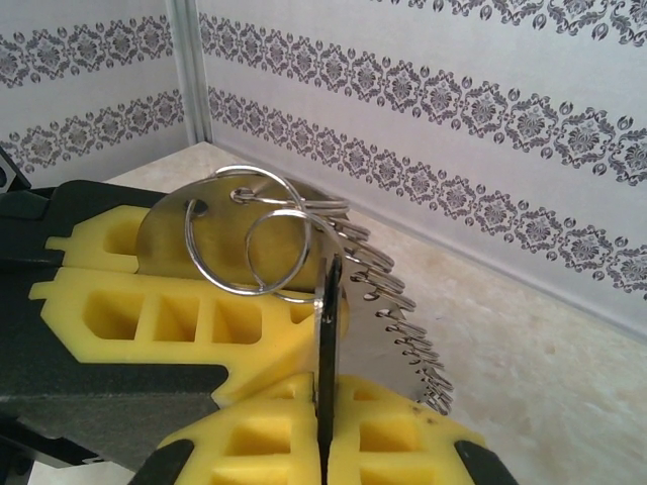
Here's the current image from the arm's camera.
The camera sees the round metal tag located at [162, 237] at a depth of 8.0 cm.
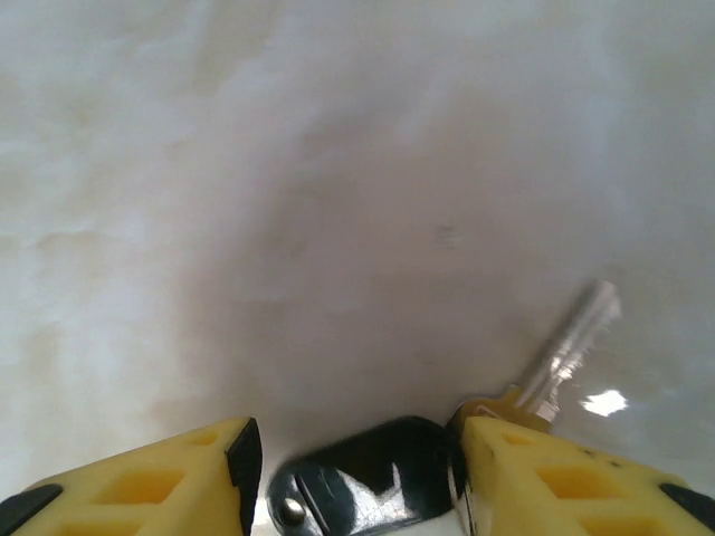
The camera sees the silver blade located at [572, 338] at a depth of 9.0 cm.
